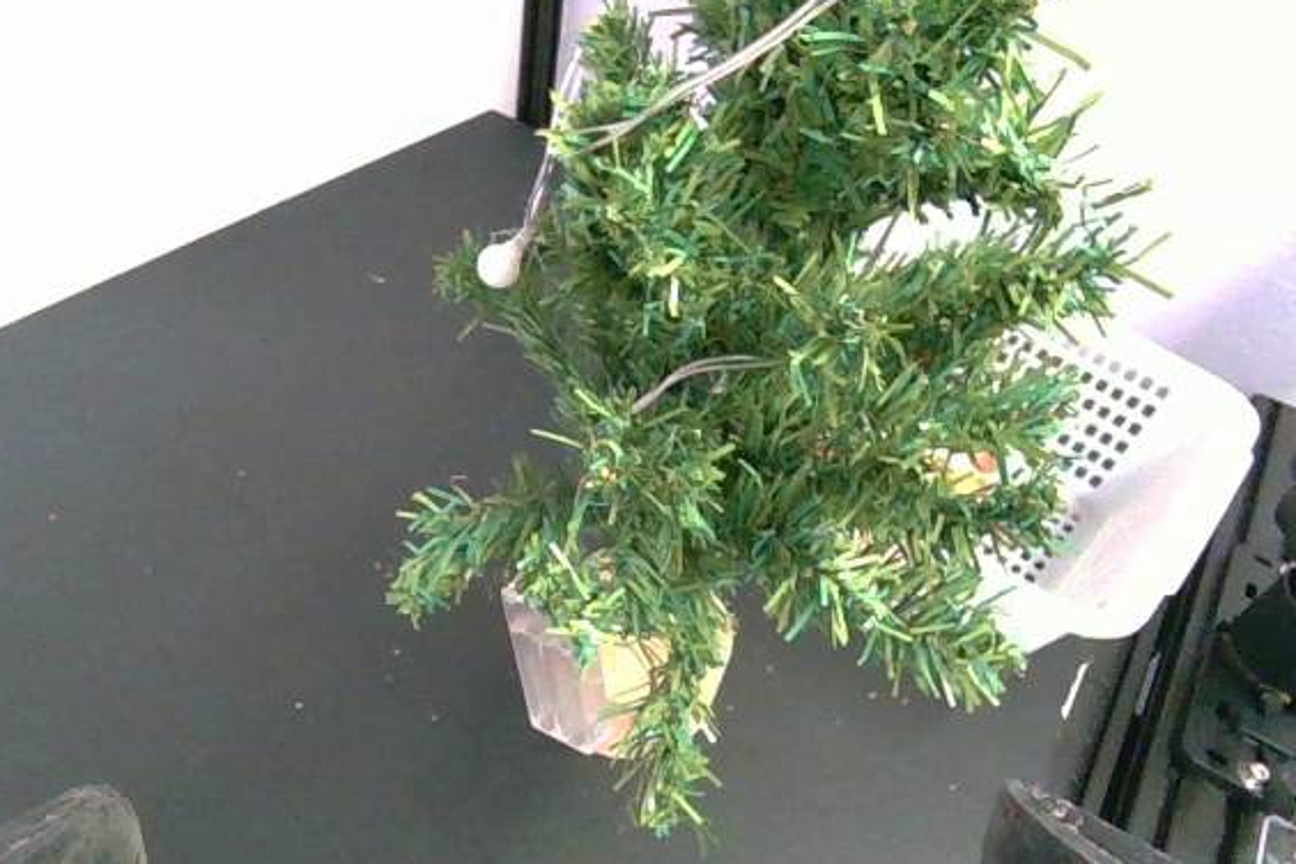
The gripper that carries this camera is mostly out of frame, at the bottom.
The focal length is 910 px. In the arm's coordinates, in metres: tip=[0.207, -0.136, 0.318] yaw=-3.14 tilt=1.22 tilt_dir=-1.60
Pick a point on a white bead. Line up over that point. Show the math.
White bead: at (502, 258)
Going straight down, the gripper lands: below the picture
Offset right in the picture ≈ -0.021 m
Offset up in the picture ≈ 0.252 m
Picture right, in the arm's axes = (cos(yaw), sin(yaw)) = (cos(-3.14), sin(-3.14)) = (-1.000, -0.002)
Picture up, in the arm's axes = (-sin(yaw), cos(yaw)) = (0.002, -1.000)
Move = offset right * picture right + offset up * picture up = -0.021 * (-1.000, -0.002) + 0.252 * (0.002, -1.000) = (0.022, -0.252) m
New position = tip + move = (0.207, -0.136) + (0.022, -0.252) = (0.229, -0.388) m
Length of the move = sqrt(0.022^2 + (-0.252)^2) = 0.253 m
Lined up before the move (within 0.02 m)? 0.253 >= 0.02, so no
